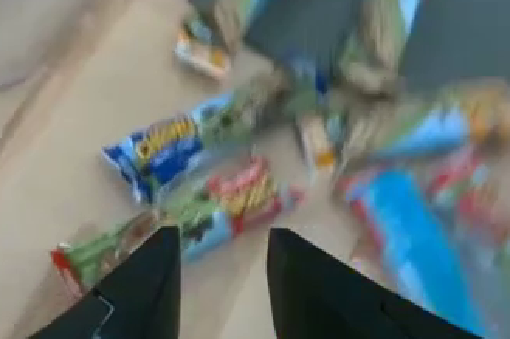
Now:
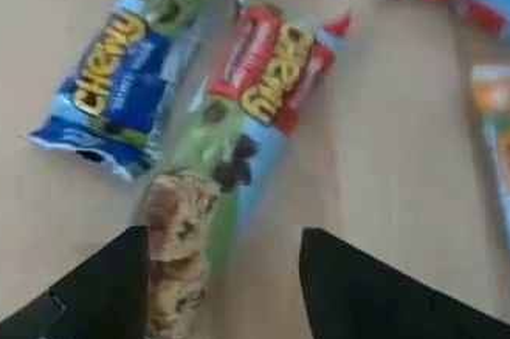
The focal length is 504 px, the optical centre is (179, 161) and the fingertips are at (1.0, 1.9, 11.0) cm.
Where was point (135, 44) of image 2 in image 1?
[185, 137]
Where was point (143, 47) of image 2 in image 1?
[188, 141]
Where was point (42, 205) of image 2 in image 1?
[83, 188]
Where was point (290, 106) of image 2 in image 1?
[245, 218]
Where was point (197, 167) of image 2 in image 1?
[176, 217]
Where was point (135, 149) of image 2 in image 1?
[151, 189]
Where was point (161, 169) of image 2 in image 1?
[158, 207]
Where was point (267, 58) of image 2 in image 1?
[247, 184]
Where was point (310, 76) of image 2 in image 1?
[263, 210]
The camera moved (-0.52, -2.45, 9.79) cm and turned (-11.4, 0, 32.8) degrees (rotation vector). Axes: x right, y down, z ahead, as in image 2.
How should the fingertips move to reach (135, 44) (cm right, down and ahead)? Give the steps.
Same point in image 1: (185, 137)
Lens distortion: small
Without the rotation = (185, 137) rotated by (11.4, 0, -32.8) degrees = (142, 40)
Shift in x = 142 − 135 = 7 px, too small to triangulate
Estimated depth ≈ 15.3 cm
Right of the camera = (x − centre x) × depth / focal length = (135 − 179) × 15.3 / 504 = -1.3 cm
Down from the camera = (y − centre y) × depth / focal length = (44 − 161) × 15.3 / 504 = -3.6 cm
Offset = (right, down, depth) − fingertips = (-1.3, -3.6, 15.3) − (1.0, 1.9, 11.0) = (-2.3, -5.5, 4.3) cm
Would closing now pinch that exact spot? no
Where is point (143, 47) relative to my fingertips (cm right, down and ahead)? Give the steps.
Same point in image 1: (188, 141)
Lens distortion: small
Without the rotation = (188, 141) rotated by (11.4, 0, -32.8) degrees = (147, 42)
Shift in y = 42 − 47 = -5 px, too small to triangulate
Estimated depth ≈ 15.3 cm
Right of the camera = (x − centre x) × depth / focal length = (143 − 179) × 15.3 / 504 = -1.1 cm
Down from the camera = (y − centre y) × depth / focal length = (47 − 161) × 15.3 / 504 = -3.5 cm
Offset = (right, down, depth) − fingertips = (-1.1, -3.5, 15.3) − (1.0, 1.9, 11.0) = (-2.1, -5.4, 4.3) cm
Would closing now pinch that exact spot? no
